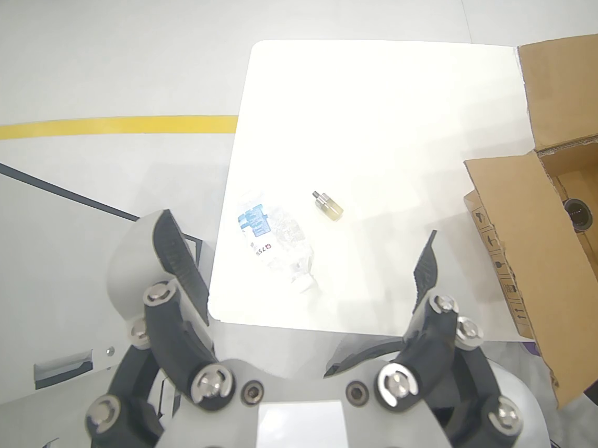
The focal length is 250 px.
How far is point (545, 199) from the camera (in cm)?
25.5
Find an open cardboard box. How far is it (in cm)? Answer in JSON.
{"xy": [562, 239], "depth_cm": 24.3}
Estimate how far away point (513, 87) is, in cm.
48.2
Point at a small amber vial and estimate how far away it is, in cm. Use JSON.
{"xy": [328, 205], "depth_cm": 42.6}
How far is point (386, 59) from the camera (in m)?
0.518
